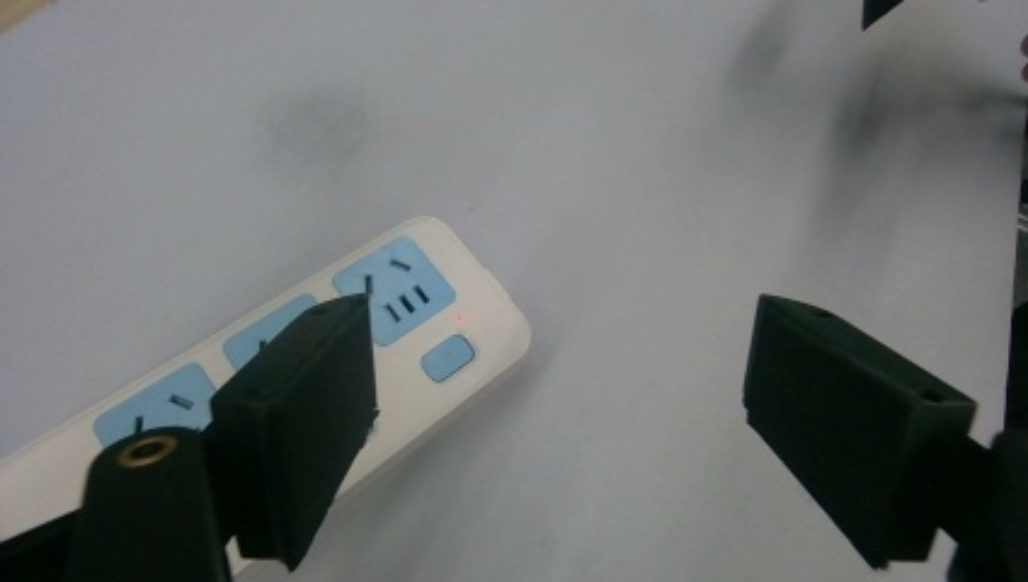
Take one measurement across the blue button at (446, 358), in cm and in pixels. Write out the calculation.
Actual size ~ 1.7 cm
Edges: (428, 371), (468, 344)
Size in the image = sqrt((468 - 428)**2 + (371 - 344)**2) = 48 px
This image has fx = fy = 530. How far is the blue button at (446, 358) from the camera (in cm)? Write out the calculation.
Distance from the camera = focal length * actual size / size in the image = 530 * 1.7 / 48 = 18.8 cm
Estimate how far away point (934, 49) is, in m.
0.34
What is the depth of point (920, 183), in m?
0.29
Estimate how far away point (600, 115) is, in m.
0.28
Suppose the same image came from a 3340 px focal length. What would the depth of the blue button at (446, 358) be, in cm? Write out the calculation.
Distance from the camera = focal length * actual size / size in the image = 3340 * 1.7 / 48 = 118.3 cm
